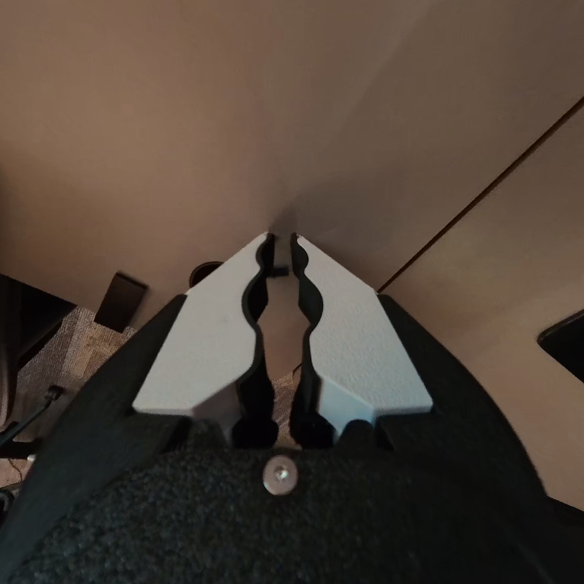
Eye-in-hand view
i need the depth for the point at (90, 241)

155 mm

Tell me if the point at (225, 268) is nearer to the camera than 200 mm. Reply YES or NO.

YES

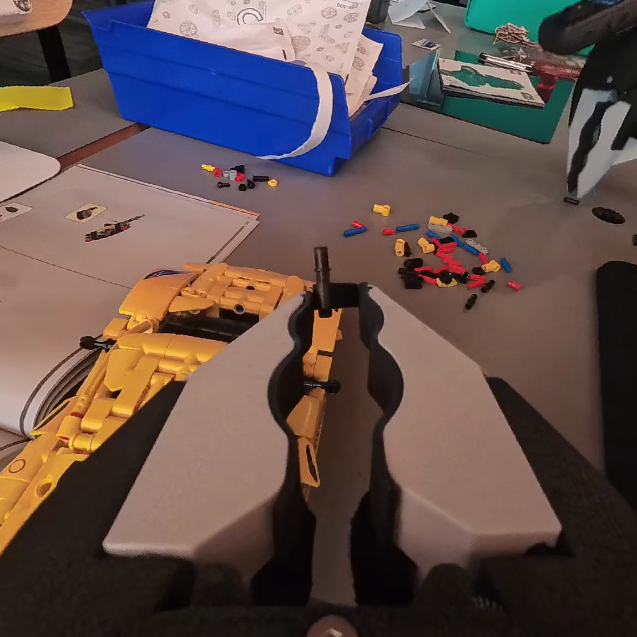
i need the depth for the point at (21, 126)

504 mm

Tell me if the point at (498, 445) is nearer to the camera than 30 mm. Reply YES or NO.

NO

